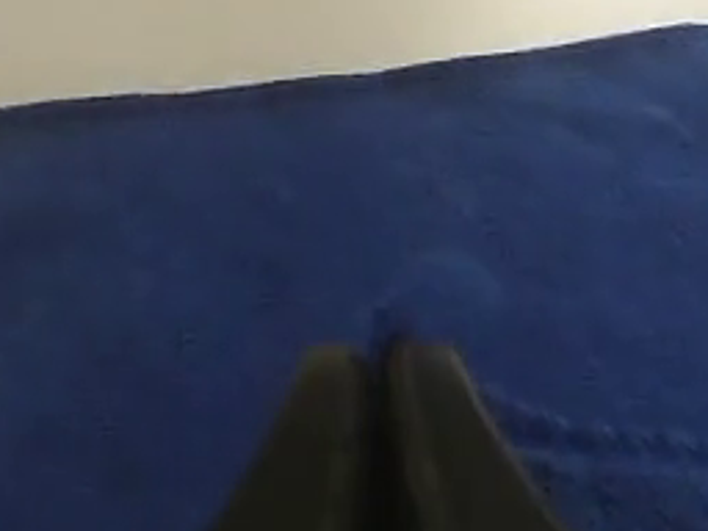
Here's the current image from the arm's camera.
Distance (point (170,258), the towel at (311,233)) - 0.035 m
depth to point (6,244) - 0.307 m
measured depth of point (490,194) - 0.348 m
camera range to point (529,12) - 0.391 m
